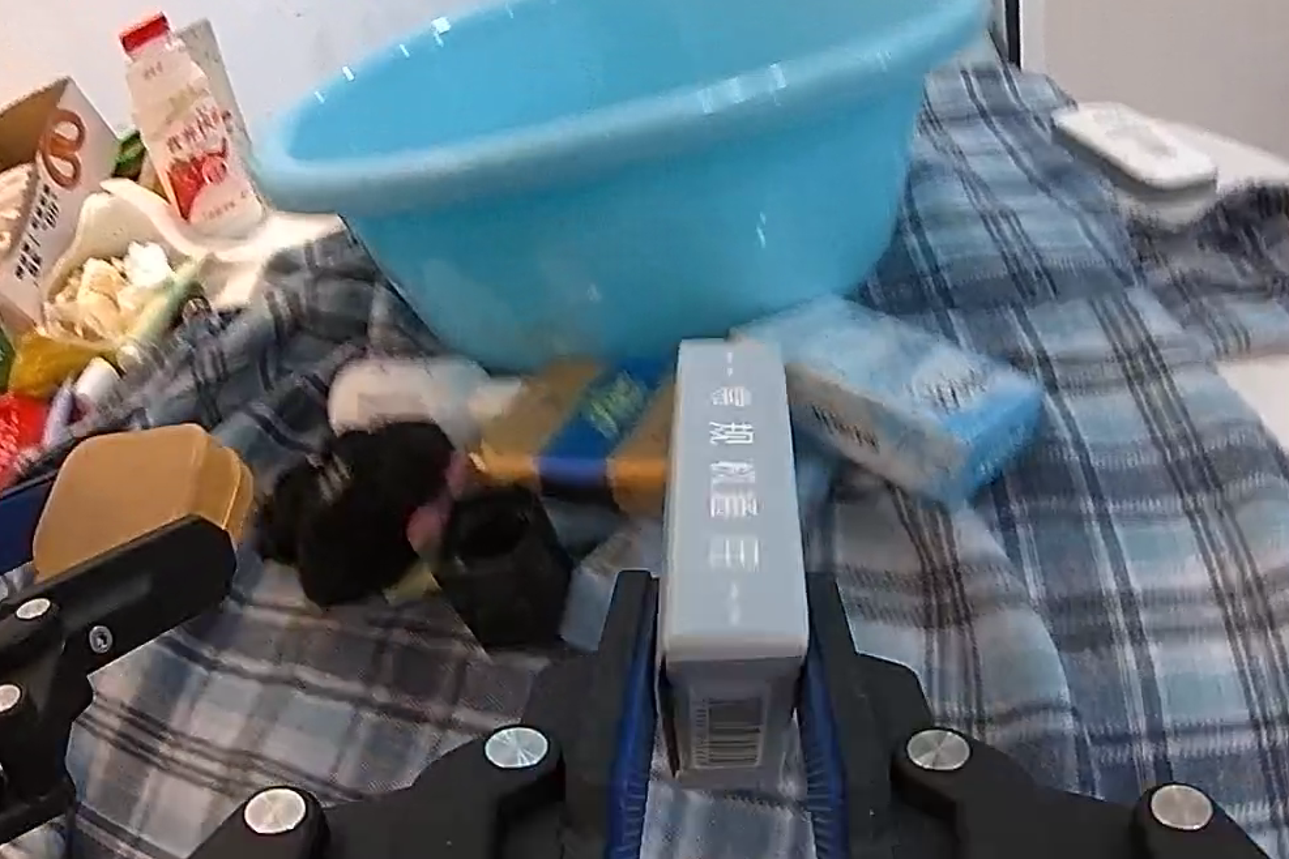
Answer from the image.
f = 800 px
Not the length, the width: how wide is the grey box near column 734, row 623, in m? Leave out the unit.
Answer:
0.019
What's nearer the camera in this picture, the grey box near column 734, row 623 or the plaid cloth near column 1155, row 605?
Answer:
grey box
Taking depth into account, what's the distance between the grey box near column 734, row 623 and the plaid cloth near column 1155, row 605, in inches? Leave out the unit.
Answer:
6.2
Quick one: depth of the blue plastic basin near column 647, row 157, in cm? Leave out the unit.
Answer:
18.8
